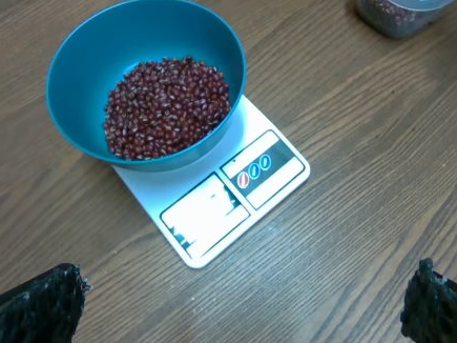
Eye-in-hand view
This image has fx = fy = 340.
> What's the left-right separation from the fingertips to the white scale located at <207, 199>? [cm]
4 cm left.
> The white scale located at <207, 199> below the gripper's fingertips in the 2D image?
No.
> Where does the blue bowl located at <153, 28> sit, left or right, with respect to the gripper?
Left.
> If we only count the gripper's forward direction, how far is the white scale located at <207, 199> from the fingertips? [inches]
8 in.
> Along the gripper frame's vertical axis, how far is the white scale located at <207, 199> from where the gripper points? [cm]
10 cm down.
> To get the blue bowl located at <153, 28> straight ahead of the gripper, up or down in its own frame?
Up.
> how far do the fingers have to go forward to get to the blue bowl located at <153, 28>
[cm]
29 cm.
